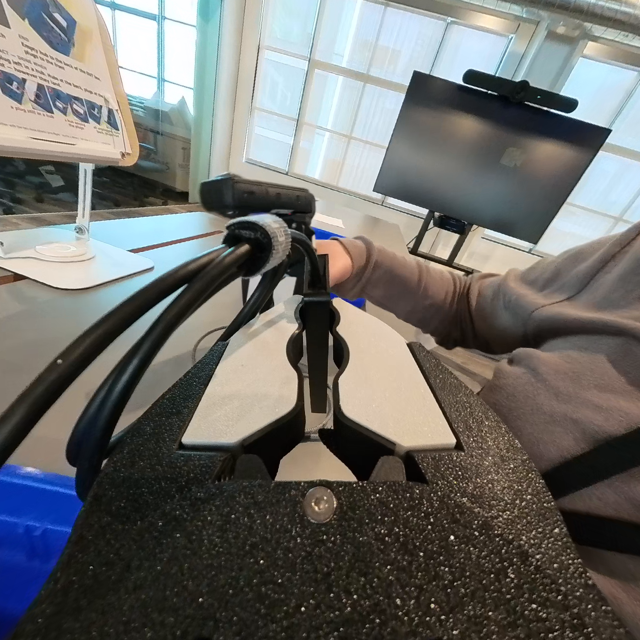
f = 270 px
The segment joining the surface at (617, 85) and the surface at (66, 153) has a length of 5.11 m.
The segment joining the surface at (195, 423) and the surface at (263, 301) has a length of 0.06 m.
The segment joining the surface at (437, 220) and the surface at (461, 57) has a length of 2.26 m.
